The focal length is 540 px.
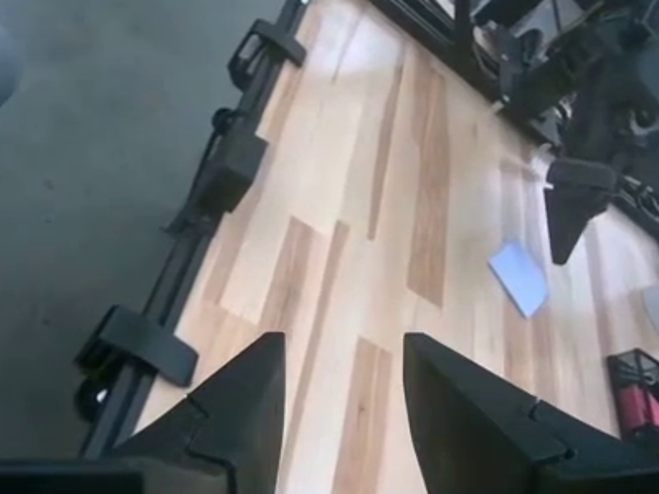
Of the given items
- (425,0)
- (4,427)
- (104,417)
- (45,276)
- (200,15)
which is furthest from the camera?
(200,15)

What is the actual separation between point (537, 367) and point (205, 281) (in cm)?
37.9

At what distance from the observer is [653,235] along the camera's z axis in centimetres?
94.9

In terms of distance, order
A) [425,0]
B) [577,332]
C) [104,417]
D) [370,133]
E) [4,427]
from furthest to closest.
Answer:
[4,427] → [425,0] → [577,332] → [370,133] → [104,417]

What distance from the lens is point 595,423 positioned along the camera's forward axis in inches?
23.32

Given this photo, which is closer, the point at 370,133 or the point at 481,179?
the point at 370,133

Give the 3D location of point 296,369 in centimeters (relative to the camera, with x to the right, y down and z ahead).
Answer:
(-2.5, 8.9, 38.6)

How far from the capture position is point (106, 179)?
133.9cm

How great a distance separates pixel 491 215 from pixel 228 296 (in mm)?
391

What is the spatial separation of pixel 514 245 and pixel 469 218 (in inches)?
2.86

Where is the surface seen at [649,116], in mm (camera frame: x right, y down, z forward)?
(288, -117, 502)

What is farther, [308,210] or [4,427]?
[4,427]

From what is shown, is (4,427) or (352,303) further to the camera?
(4,427)

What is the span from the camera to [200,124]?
1614 mm

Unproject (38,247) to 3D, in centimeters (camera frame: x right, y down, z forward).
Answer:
(-65.5, 0.0, 116.1)

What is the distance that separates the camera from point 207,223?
0.396 metres

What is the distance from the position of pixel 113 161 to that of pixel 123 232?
8.30 inches

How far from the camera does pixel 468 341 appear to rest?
0.523 meters

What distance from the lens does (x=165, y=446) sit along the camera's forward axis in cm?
5.9

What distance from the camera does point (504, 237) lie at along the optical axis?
653 millimetres

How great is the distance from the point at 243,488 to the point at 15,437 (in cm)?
113.0

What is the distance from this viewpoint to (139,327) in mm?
323

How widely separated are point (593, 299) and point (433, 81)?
0.355 metres
